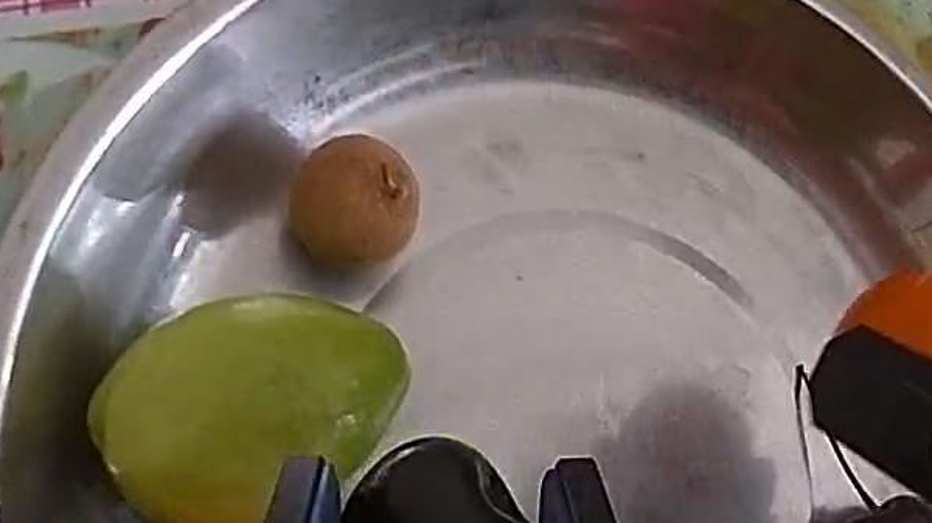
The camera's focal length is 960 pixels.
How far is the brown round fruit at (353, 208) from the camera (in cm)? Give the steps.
Physical size ≈ 2.5 cm
Edges: (353, 134), (353, 267)
Size in pixels = 267 - 134 = 133 px
Depth = focal length * physical size / size in pixels = 960 * 2.5 / 133 = 18.0 cm
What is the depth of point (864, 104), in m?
0.21
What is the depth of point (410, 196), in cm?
18.0
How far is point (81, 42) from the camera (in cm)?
19.5
